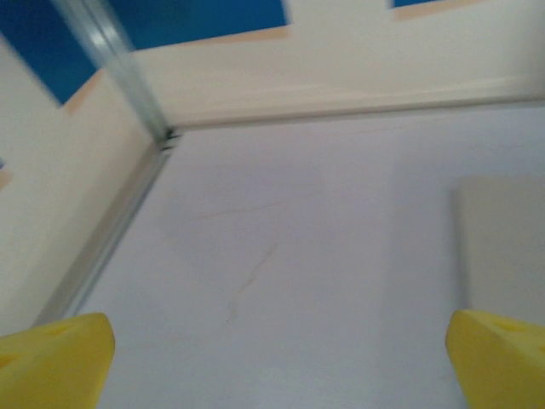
the spot at pixel (26, 205) distance to camera = 0.394 meters
the spot at pixel (373, 341) depth estimate = 0.278 meters
measured depth of the spot at pixel (235, 371) = 0.290 meters
closest to lens, the spot at pixel (302, 261) or the spot at pixel (319, 164) = the spot at pixel (302, 261)
more remote of the spot at pixel (450, 243) and the spot at pixel (355, 41) = the spot at pixel (355, 41)
